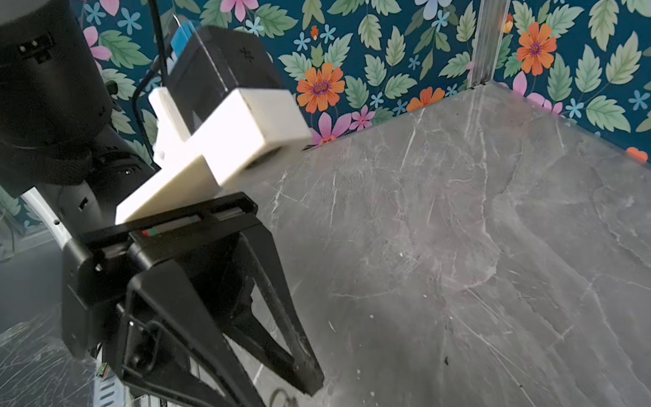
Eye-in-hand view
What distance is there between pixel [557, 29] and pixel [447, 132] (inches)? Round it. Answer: 10 in
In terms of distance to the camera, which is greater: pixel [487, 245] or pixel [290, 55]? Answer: pixel [290, 55]
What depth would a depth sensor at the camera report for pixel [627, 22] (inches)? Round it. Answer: 24 in
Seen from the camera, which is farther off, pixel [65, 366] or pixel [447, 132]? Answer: pixel [447, 132]
